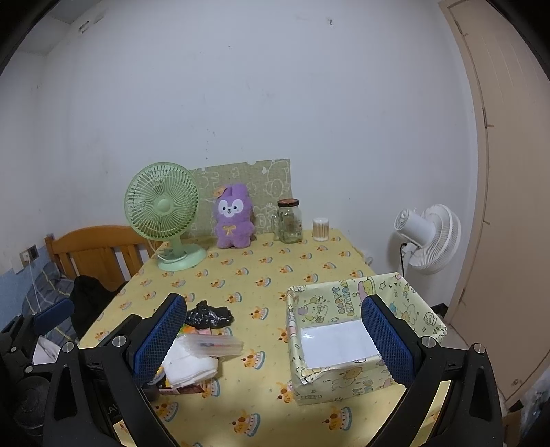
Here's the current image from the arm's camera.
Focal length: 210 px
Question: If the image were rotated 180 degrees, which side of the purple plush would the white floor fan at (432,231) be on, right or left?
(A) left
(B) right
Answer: A

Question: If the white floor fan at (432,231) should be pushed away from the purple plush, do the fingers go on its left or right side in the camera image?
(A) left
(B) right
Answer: A

